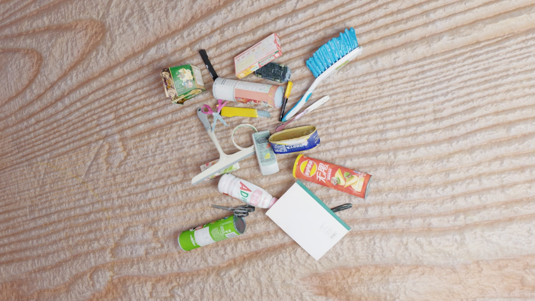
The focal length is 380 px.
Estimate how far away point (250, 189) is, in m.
1.162
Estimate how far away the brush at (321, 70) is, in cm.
109.2
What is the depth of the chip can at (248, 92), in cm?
117.3
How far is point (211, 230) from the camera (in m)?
1.225
